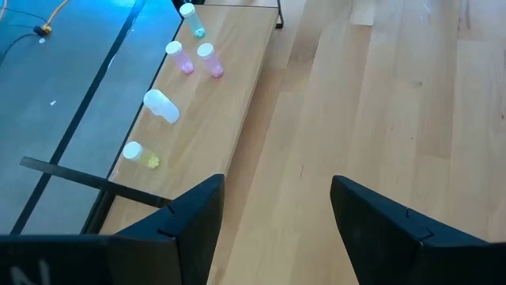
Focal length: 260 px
in the photo, which way should the gripper shift sideways to get in line with the yellowish bottle located at 137,153?
A. left B. right
A
Would moving the white bottle located at 159,104 left or right bring it to the horizontal centre of the image?
A. left B. right
B
Within the camera frame, is the white bottle located at 159,104 situated up or down from the small white-capped medicine bottle located at 206,54?
A. down B. up
A
